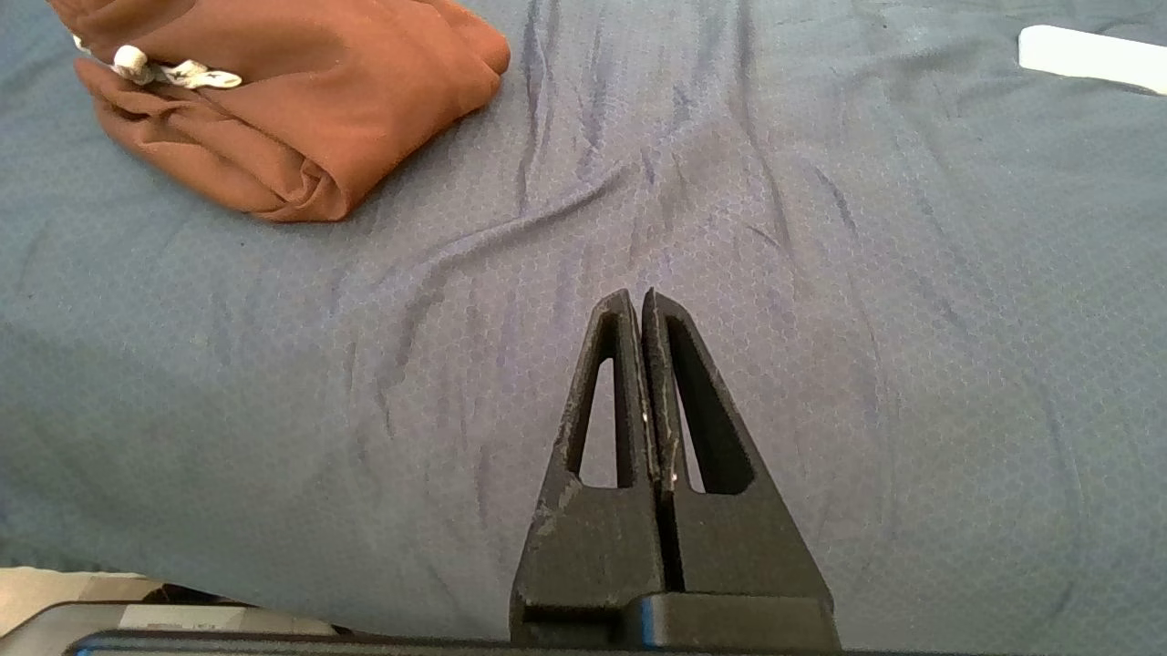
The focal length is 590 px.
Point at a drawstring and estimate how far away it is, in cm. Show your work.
Pixel: (188, 76)
Endpoints: (114, 60), (230, 88)
Size in the image = √((230 − 114)² + (88 − 60)²) = 119 px
Real size ≈ 6.7 cm
Distance = focal length × real size ÷ size in the image = 590 × 6.7 ÷ 119 = 33.2 cm
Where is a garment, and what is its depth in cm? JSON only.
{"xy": [366, 71], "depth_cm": 32.0}
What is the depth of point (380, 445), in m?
0.289
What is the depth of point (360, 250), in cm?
31.5
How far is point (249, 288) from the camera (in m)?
0.308
